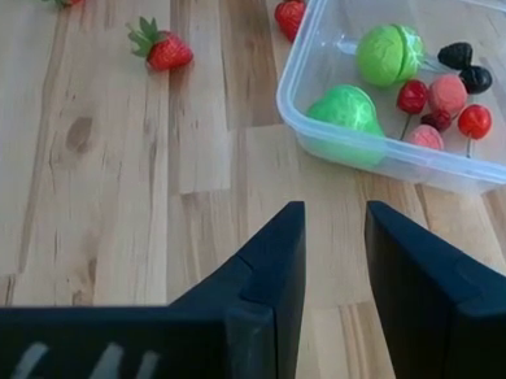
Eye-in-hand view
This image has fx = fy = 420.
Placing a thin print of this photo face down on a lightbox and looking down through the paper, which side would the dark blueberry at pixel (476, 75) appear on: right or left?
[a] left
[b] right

[a] left

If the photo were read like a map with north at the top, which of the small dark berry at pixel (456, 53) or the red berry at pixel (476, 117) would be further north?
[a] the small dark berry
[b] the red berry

[a] the small dark berry

